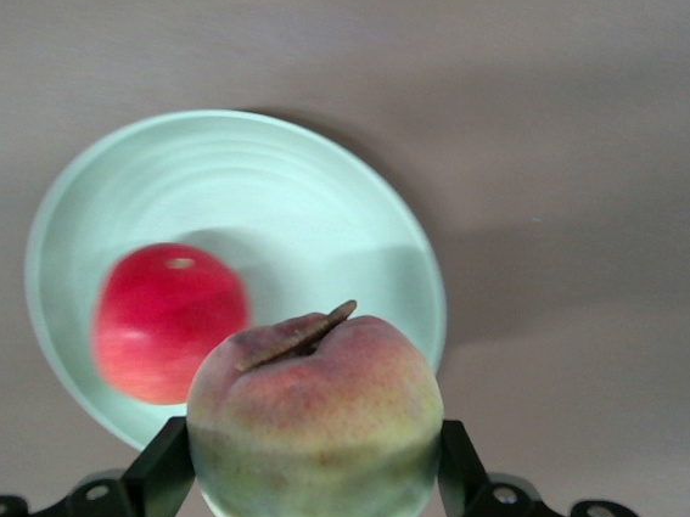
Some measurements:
Input: Let me know the depth of the point at (421, 204). Answer in cm. Just the number.
Output: 25.9
Input: Where along the depth axis is the peach @ (314, 431), counting from the camera, in cm? Just the number.
Output: 12.0
Input: depth check: the plate @ (312, 212) beyond the point at (258, 456)? True or false?
Output: true
Input: Need depth of the point at (52, 378) from the camera. Answer in cm. Just the number.
Output: 31.4
Input: The point at (403, 503) is it farther from camera than the point at (162, 294)? True or false?
Output: false
Input: What's the depth of the point at (233, 151) in this frame, in cm? Just the number.
Output: 24.4
Input: Along the viewing direction, how far away is the point at (478, 61), in cm? Just the number.
Output: 23.2
Input: Between the peach @ (314, 431) and the plate @ (312, 212), what's the distance, in cm? Just the number.
Output: 15.5
